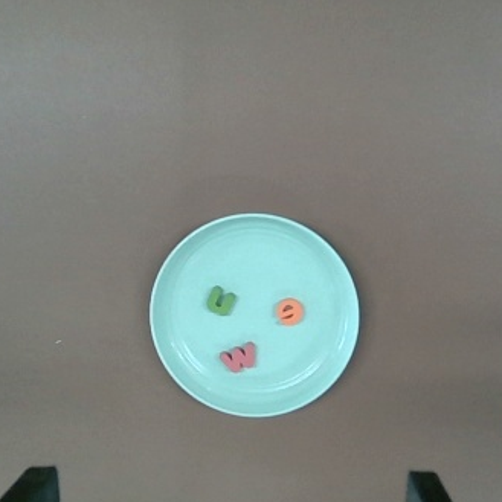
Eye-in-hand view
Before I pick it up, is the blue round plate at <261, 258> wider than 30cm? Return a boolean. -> False
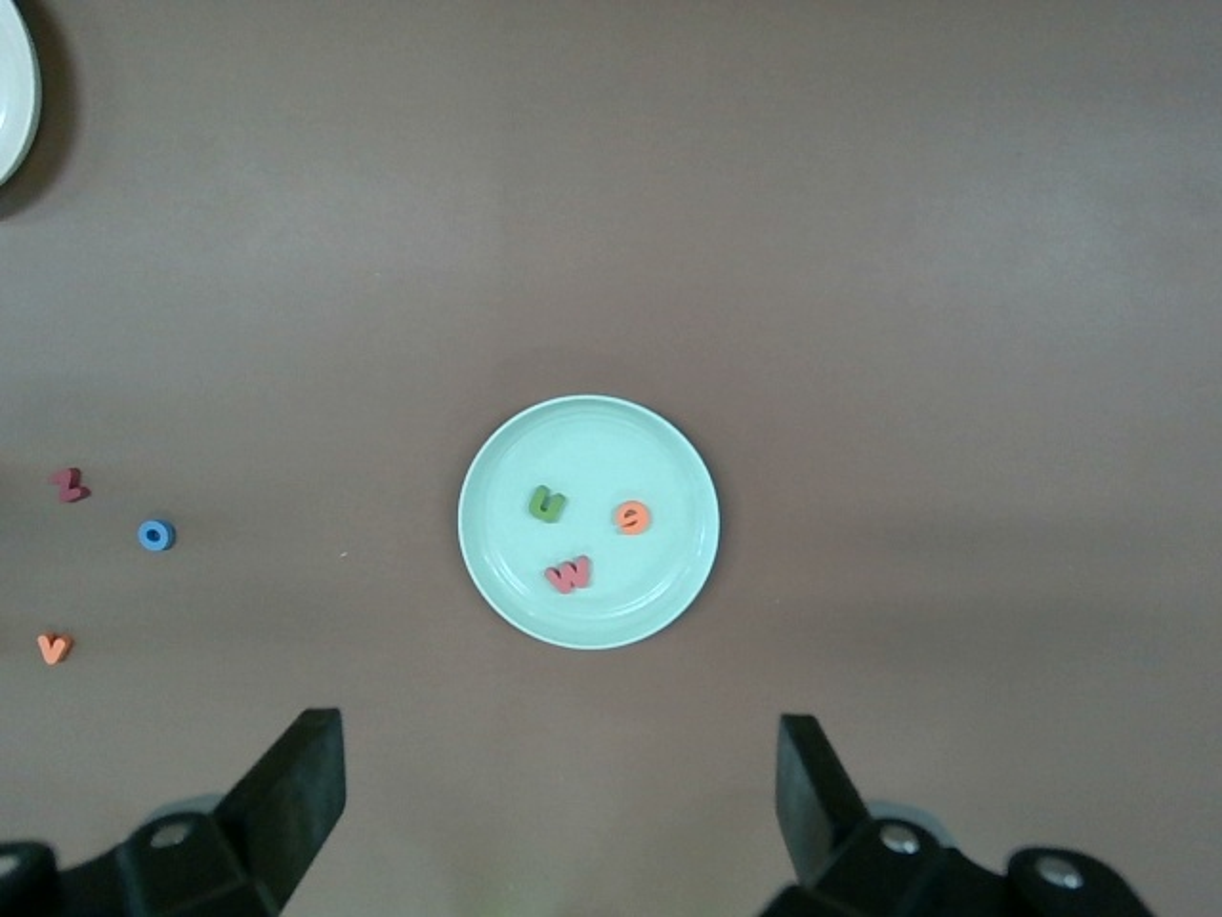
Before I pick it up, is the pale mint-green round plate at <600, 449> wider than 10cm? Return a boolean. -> True
